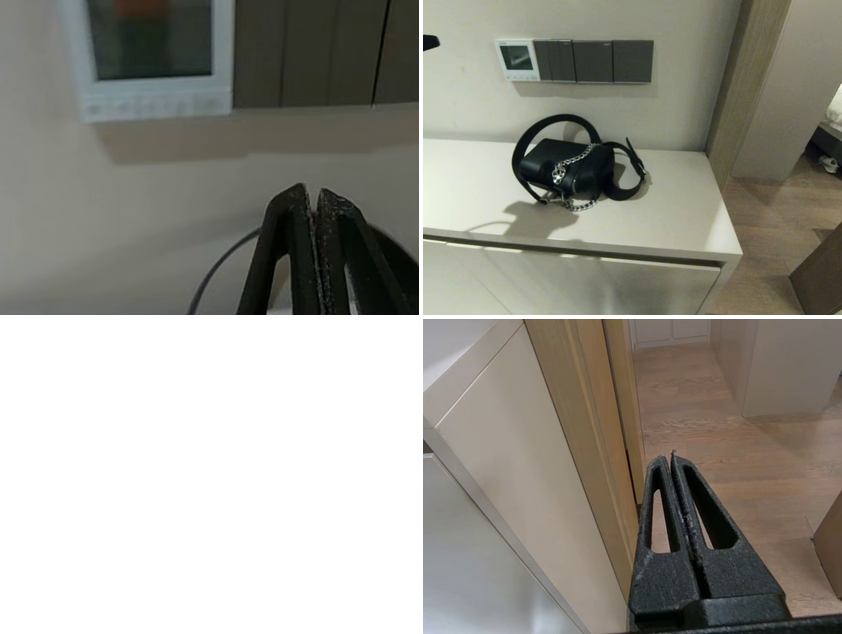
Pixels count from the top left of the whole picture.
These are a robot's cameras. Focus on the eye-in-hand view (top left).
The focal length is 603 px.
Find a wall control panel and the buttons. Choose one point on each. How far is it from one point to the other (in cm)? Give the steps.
Wall control panel: at (146, 36), depth ≈ 31.8 cm
Buttons: at (153, 106), depth ≈ 34.5 cm
Difference in the image plane ≈ 3.1 cm
Depth difference = 34.5 - 31.8 = 2.7 cm
Total distance = √(difference in the image plane² + depth difference²) = √(3.1² + 2.7²) = 4.1 cm
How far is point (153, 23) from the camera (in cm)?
31.3
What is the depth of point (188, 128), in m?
0.379
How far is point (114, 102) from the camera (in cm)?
34.0
